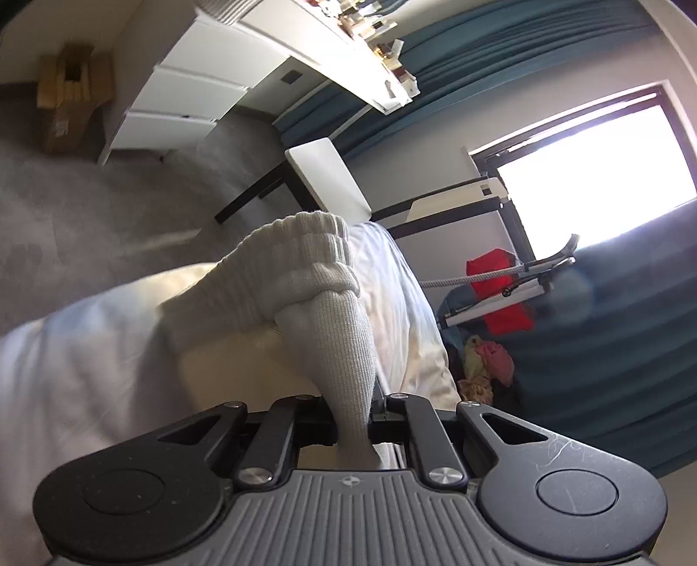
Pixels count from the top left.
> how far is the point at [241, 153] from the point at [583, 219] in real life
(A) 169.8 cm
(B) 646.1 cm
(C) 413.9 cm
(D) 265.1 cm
(A) 169.8 cm
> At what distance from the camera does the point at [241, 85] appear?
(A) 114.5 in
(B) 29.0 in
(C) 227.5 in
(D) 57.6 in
(B) 29.0 in
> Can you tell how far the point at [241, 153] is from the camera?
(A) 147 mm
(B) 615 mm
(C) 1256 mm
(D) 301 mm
(C) 1256 mm
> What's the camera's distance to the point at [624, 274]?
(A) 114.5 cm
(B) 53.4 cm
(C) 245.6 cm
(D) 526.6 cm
(A) 114.5 cm
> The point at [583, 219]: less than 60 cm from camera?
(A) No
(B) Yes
(A) No
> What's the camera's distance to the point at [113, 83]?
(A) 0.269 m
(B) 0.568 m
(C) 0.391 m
(B) 0.568 m
